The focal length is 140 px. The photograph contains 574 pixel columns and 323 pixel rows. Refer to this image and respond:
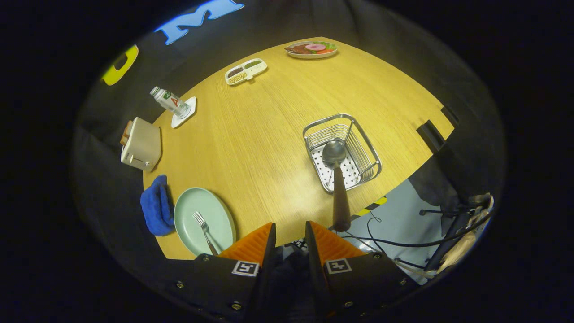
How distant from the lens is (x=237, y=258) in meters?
0.074

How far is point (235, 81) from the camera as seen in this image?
404mm

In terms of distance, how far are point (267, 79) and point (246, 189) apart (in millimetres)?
394

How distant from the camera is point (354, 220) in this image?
0.931m

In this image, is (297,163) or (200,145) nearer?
(297,163)

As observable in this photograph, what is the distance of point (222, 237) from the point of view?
0.253 metres

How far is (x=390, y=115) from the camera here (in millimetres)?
267

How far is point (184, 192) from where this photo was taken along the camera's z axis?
0.282 m

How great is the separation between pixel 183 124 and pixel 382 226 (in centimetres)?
142.0

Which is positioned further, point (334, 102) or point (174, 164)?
point (174, 164)

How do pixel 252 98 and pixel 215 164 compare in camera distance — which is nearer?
pixel 215 164

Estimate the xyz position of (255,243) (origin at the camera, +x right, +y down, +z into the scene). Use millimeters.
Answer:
(-29, 75, 99)

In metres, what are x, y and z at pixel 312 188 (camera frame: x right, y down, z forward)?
(0.039, 0.051, 0.256)

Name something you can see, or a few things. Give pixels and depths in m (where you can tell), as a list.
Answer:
- bottle (169, 101)
- divided snack tray (245, 71): 0.416 m
- wire cutlery holder (365, 150)
- cream toaster (141, 143)
- blue cloth (156, 205)
- spoon (338, 179)

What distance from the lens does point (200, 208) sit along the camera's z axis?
0.932 feet

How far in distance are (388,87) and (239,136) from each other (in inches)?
17.84

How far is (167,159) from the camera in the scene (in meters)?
0.374

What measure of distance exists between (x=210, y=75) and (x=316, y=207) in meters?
0.780
